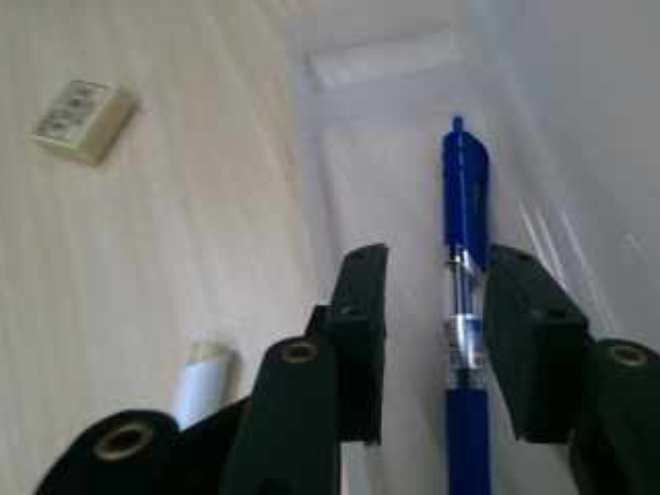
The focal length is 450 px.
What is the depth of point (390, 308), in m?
0.144
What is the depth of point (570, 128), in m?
0.167
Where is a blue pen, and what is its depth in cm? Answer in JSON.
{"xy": [467, 157], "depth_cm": 15.2}
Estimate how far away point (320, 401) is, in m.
0.058
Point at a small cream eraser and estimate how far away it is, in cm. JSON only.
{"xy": [83, 120], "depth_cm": 16.9}
